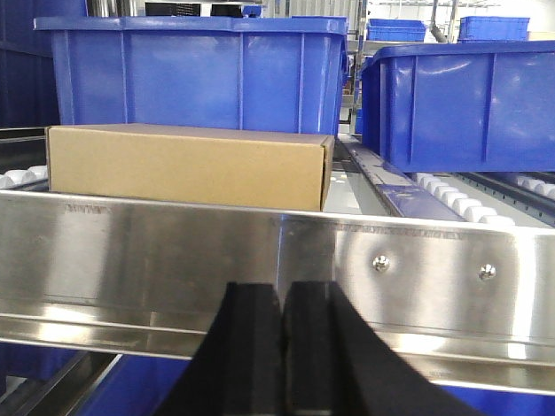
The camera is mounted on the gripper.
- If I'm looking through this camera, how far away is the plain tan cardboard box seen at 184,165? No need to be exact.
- around 34cm
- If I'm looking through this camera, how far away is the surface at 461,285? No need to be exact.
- around 25cm
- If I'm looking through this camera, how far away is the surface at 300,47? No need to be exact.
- around 47cm
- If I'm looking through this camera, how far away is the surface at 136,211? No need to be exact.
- around 25cm
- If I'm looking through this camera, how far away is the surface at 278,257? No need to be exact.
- around 25cm
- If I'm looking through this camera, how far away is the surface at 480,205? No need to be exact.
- around 41cm
